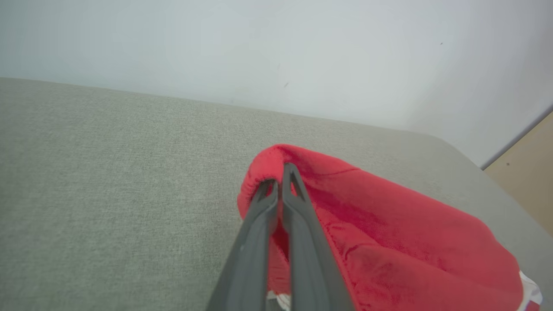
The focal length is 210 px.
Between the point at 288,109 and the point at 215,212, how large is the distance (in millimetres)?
421

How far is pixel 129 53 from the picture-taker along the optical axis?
0.39 meters

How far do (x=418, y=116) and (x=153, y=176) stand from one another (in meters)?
0.79

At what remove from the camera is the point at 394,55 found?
1.715 feet

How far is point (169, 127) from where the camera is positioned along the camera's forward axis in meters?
0.26

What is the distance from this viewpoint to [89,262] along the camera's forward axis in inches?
5.24

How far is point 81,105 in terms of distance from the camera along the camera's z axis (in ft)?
0.80

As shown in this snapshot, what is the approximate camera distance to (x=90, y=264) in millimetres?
132

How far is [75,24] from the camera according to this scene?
1.103ft

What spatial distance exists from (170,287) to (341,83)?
555 mm

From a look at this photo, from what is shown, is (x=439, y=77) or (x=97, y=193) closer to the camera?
(x=97, y=193)

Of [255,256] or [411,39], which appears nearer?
[255,256]

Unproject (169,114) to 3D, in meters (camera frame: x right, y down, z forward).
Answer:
(-0.145, -0.069, 0.279)

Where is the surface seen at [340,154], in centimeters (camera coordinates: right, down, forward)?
(10.1, -1.7, 33.4)

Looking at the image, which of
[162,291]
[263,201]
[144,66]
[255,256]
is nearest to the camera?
[255,256]

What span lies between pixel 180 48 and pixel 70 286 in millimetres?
420

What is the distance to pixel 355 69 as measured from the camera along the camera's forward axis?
0.52 metres

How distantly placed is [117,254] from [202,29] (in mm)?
409

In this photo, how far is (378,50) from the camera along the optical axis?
504 millimetres

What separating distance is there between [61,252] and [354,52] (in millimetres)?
589

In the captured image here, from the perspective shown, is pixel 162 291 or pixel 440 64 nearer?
pixel 162 291

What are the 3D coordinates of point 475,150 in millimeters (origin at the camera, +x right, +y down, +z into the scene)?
(898, -71, 912)

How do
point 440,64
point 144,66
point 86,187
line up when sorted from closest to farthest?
point 86,187, point 144,66, point 440,64
